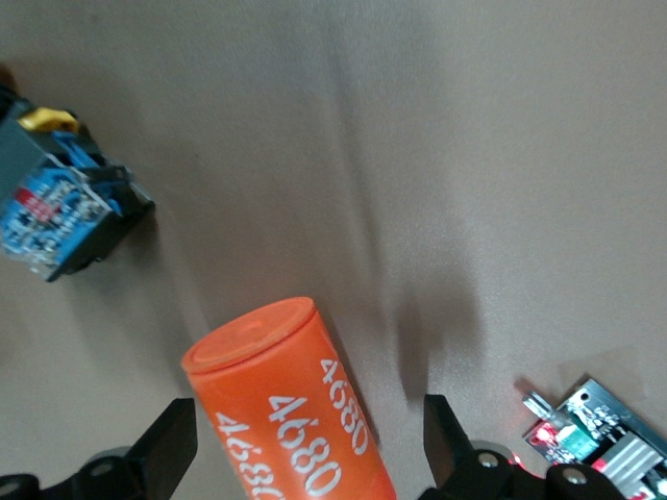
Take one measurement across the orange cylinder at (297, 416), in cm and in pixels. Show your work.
Physical size ≈ 4.3 cm
Endpoints: (225, 449), (353, 392)
Apparent size = √((353 − 225)² + (449 − 392)²) = 140 px
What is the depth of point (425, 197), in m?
0.142
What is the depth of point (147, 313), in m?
0.156
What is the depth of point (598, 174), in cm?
13.8
